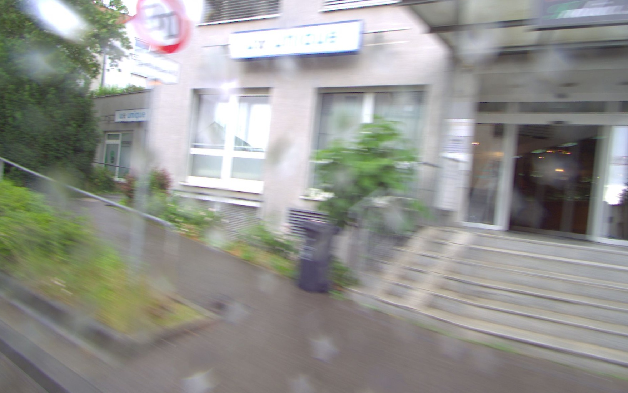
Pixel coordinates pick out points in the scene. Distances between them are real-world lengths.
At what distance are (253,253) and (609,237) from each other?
7421 mm

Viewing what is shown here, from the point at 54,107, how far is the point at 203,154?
390cm

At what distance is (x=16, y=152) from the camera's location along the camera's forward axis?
8351 mm

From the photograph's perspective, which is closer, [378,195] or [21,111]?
[378,195]

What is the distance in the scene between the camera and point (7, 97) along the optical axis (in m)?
8.05

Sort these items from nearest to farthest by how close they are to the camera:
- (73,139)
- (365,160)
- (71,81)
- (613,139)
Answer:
(365,160), (613,139), (73,139), (71,81)

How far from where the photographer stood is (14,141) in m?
8.19

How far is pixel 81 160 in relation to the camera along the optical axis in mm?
9632

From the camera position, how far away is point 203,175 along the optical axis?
30.1ft

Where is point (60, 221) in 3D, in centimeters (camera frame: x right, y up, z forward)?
(-307, -29, 425)

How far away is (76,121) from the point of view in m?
9.34

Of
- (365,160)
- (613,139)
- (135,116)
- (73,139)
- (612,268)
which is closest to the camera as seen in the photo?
(612,268)

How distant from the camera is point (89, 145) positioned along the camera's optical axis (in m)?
9.76

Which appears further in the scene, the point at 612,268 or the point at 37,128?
the point at 37,128

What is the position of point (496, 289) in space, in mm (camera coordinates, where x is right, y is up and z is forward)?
(2114, -1035, 4098)

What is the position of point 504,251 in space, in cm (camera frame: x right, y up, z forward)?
(257, -71, 476)

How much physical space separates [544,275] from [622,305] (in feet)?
2.47

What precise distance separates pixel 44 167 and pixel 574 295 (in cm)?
1086

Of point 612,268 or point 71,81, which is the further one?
point 71,81

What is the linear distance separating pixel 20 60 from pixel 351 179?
8.80 metres

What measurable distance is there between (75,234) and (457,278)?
4.74 metres

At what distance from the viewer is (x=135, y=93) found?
18.0 m

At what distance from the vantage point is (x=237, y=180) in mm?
8762
